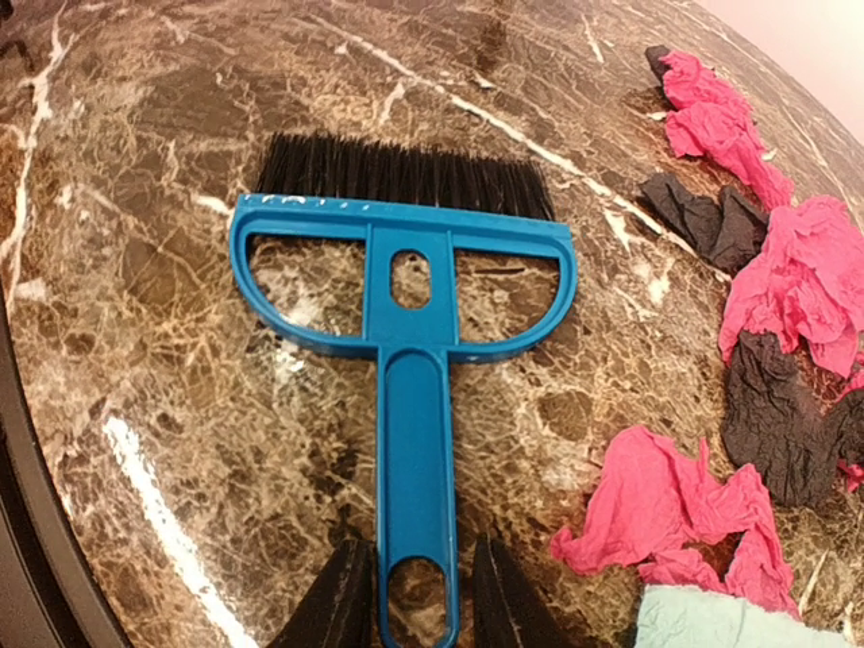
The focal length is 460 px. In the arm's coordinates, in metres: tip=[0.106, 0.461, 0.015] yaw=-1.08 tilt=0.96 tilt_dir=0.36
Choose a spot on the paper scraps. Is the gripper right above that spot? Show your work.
Paper scraps: at (797, 270)
Going straight down, the gripper lands at: (418, 560)
Gap right in the picture ≈ 0.164 m
Gap up in the picture ≈ 0.094 m
Picture right, in the arm's axes = (cos(yaw), sin(yaw)) = (cos(-1.08), sin(-1.08)) = (0.471, -0.882)
Picture up, in the arm's axes = (-sin(yaw), cos(yaw)) = (0.882, 0.471)
Move = gap right × picture right + gap up × picture up = 0.164 × (0.471, -0.882) + 0.094 × (0.882, 0.471) = (0.160, -0.100) m
New position = tip + move = (0.106, 0.461) + (0.160, -0.100) = (0.266, 0.361) m
Distance to move = √(0.160² + (-0.100)²) = 0.189 m
Lined up (within 0.02 m)? 0.189 ≥ 0.02, so no
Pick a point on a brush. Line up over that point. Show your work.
Brush: at (405, 270)
Going straight down, the gripper lands at: (418, 560)
Gap right in the picture ≈ -0.003 m
Gap up in the picture ≈ 0.081 m
Picture right, in the arm's axes = (cos(yaw), sin(yaw)) = (cos(-1.08), sin(-1.08)) = (0.471, -0.882)
Picture up, in the arm's axes = (-sin(yaw), cos(yaw)) = (0.882, 0.471)
Move = gap right × picture right + gap up × picture up = -0.003 × (0.471, -0.882) + 0.081 × (0.882, 0.471) = (0.070, 0.041) m
New position = tip + move = (0.106, 0.461) + (0.070, 0.041) = (0.176, 0.502) m
Distance to move = √(0.070² + 0.041²) = 0.081 m
Lined up already (within 0.02 m)? 0.081 ≥ 0.02, so no
